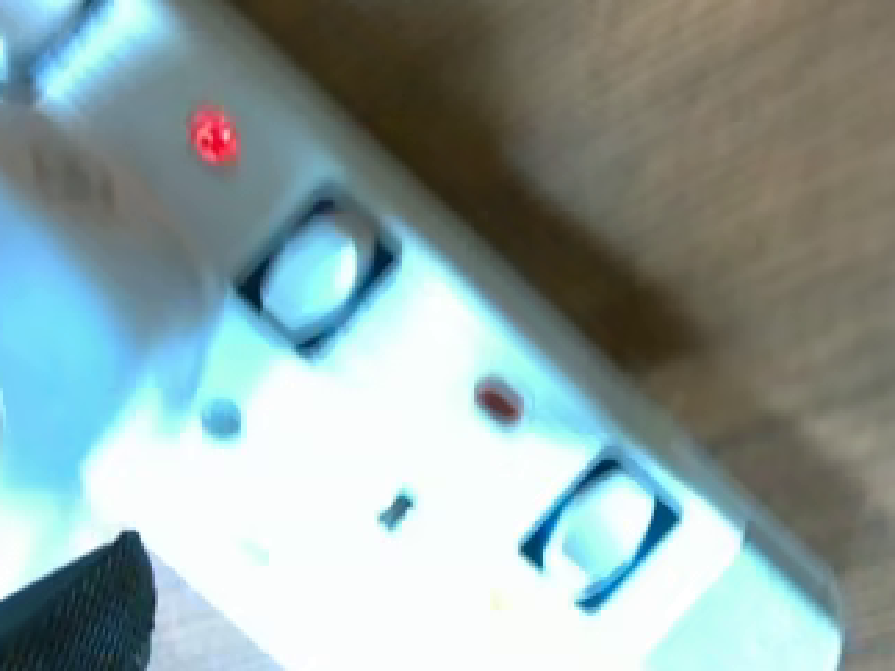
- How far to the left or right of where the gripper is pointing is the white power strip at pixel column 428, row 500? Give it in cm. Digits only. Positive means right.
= -1.9
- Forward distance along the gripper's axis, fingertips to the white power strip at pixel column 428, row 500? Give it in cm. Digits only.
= 2.5
